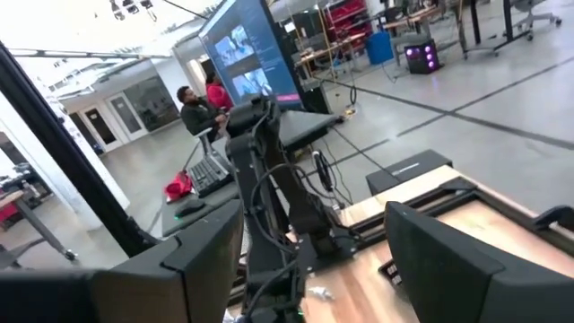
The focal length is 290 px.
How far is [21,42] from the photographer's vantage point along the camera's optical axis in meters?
3.207

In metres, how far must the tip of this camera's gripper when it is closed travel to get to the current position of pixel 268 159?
0.408

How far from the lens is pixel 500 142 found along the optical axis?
2.293 meters

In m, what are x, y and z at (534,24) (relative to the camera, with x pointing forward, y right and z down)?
(4.480, 3.838, -2.134)

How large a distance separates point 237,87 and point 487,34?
507.7 centimetres

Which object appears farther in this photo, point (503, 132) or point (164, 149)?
point (164, 149)

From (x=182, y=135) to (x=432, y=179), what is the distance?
5.178 metres

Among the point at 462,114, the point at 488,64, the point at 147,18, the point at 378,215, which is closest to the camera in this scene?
the point at 378,215

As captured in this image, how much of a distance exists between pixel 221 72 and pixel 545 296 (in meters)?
1.456

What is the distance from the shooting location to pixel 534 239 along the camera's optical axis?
524 mm

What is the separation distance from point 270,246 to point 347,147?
297.0cm

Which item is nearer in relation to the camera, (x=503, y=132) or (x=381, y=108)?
(x=503, y=132)

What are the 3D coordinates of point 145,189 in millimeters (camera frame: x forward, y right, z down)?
(4294, -2090, 401)

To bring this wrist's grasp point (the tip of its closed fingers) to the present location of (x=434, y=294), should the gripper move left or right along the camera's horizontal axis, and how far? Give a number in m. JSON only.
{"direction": "right", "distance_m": 0.028}

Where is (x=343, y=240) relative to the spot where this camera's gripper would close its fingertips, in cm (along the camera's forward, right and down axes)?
(56.9, 12.2, 16.4)

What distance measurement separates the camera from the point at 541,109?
2.481m

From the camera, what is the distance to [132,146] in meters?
5.232

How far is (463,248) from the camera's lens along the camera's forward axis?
0.068m

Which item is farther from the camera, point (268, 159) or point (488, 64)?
point (488, 64)

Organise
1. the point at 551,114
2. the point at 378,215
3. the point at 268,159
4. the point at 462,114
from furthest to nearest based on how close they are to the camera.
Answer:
the point at 462,114, the point at 551,114, the point at 378,215, the point at 268,159

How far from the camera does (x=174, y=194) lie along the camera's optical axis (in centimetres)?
122.1

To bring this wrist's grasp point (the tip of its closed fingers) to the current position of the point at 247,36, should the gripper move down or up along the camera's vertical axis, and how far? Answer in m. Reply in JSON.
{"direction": "up", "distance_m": 0.444}

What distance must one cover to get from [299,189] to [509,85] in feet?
11.666

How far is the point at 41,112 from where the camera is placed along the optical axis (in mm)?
483

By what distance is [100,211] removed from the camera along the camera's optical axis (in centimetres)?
54.8

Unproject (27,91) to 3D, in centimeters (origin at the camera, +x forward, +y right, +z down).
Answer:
(46.9, -42.2, -11.6)

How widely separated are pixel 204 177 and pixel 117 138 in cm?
458.4
